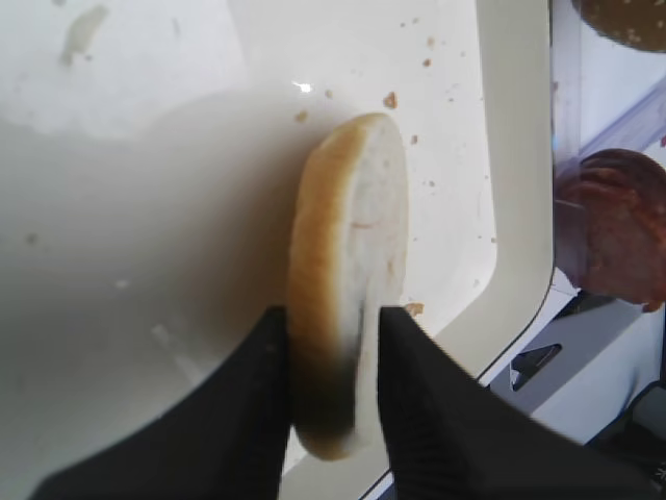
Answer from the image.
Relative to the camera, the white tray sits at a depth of thirteen centimetres.
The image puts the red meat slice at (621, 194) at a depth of twenty-two centimetres.
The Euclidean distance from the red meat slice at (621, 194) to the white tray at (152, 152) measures nineteen centimetres.
